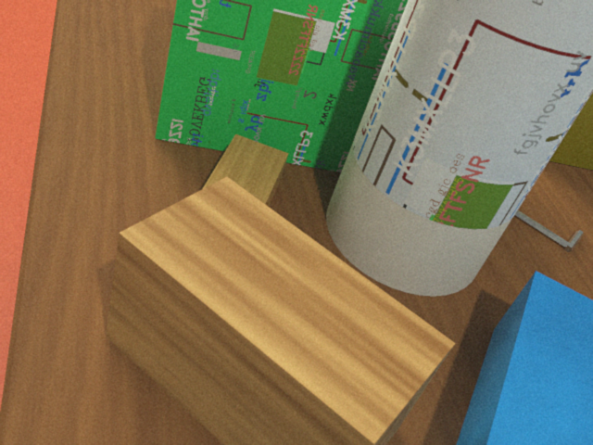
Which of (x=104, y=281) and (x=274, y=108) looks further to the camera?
(x=274, y=108)

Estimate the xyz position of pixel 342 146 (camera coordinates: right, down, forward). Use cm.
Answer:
(2.3, -3.8, 32.7)

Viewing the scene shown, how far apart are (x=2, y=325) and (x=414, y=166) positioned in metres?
1.135

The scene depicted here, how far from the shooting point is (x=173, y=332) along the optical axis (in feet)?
0.658

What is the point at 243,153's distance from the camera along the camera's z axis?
297 millimetres

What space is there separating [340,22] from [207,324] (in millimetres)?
156

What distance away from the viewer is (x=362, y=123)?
0.906 feet

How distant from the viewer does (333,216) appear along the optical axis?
298mm

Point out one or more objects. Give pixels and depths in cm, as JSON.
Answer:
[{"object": "hex key", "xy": [549, 234], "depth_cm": 34.3}]

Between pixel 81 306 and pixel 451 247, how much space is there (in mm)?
144

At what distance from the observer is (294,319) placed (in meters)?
0.190

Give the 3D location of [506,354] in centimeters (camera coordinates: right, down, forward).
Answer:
(7.3, 4.6, 23.1)

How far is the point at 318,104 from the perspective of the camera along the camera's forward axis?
0.311m

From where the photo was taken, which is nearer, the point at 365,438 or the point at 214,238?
the point at 365,438

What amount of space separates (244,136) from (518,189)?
0.131m

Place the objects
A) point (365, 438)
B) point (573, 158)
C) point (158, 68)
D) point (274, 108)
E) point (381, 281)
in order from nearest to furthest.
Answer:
point (365, 438)
point (381, 281)
point (274, 108)
point (158, 68)
point (573, 158)

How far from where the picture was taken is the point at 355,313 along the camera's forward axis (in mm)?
198

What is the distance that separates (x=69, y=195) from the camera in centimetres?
27.4
